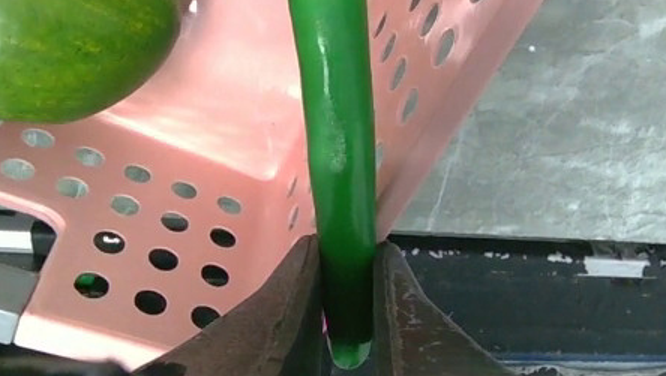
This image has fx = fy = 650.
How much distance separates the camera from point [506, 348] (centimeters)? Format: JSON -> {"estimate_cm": 29.8}
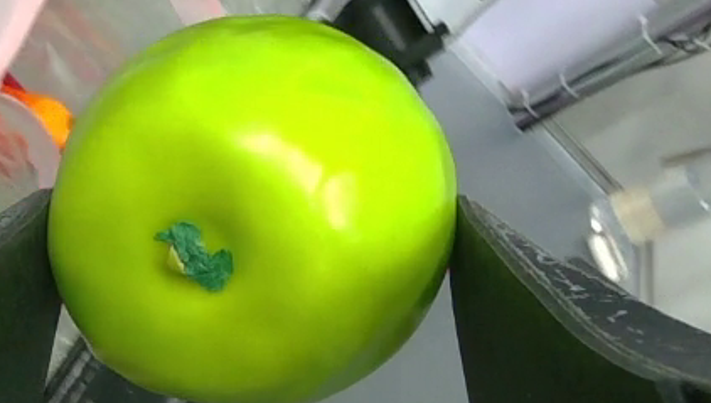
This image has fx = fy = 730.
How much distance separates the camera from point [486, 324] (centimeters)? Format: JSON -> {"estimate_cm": 12.0}
